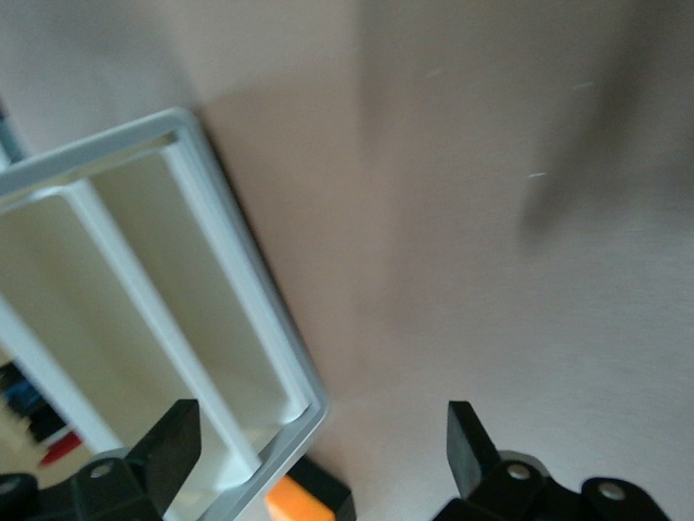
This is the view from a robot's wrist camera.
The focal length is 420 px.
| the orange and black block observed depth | 18 inches. |
